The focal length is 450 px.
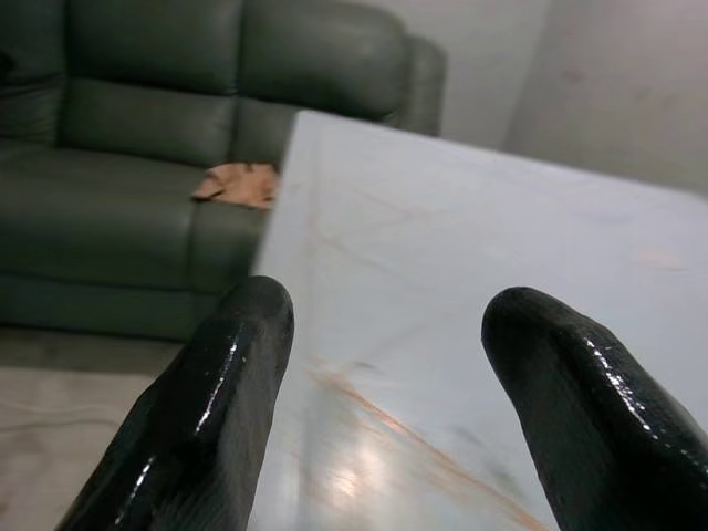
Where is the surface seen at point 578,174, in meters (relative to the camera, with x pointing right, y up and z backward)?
(0.393, 0.158, -0.804)

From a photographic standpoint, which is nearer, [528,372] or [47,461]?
[528,372]

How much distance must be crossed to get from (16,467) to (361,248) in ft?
2.949

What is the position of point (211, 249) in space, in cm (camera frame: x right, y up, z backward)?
(-31.4, 2.8, -96.1)

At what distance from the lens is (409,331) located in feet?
0.897

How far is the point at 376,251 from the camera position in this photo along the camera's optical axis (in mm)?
361

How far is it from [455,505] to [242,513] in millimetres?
130

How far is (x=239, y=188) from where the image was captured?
1.071 meters

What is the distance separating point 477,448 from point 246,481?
6.17 inches

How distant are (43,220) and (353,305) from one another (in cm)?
88.5

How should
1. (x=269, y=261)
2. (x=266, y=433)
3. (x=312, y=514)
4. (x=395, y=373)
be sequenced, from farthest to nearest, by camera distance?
(x=269, y=261) → (x=395, y=373) → (x=312, y=514) → (x=266, y=433)

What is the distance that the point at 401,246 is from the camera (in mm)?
380

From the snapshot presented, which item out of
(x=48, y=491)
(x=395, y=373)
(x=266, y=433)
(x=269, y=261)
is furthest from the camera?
(x=48, y=491)

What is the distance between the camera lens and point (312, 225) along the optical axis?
1.248 feet

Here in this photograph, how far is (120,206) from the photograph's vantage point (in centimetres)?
94.4

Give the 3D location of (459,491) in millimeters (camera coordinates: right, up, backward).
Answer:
(40, -92, -179)

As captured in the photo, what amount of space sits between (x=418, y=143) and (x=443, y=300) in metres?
0.489

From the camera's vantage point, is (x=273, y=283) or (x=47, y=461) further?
(x=47, y=461)

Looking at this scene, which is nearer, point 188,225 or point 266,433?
point 266,433

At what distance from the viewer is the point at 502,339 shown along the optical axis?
95 millimetres

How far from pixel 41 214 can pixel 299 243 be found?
814 mm

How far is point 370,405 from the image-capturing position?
212 millimetres

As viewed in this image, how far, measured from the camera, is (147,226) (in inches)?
36.94
